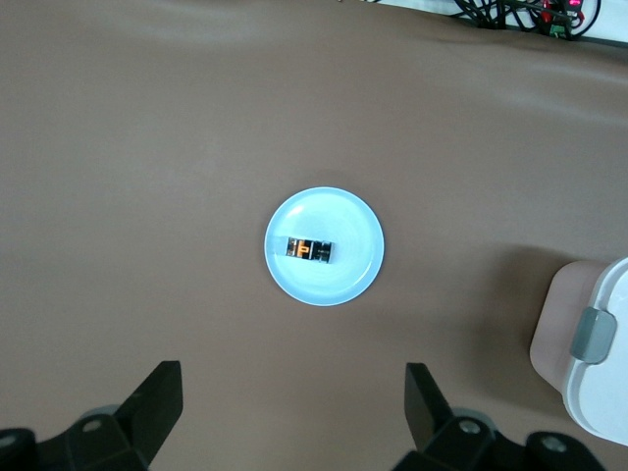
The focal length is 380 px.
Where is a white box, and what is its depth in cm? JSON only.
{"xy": [601, 388], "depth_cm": 45.8}
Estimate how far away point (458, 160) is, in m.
0.602
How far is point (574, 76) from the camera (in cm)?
59.3
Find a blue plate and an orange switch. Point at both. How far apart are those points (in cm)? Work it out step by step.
Blue plate: pixel (324, 290), depth: about 61.0 cm
Orange switch: pixel (309, 249), depth: about 57.5 cm
Gap across the image: about 7.1 cm
Depth gap = 61.0 - 57.5 = 3.5 cm
Straight-line distance = sqrt(gap across the image^2 + depth gap^2) = sqrt(7.1^2 + 3.5^2) = 7.9 cm
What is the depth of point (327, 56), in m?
0.599
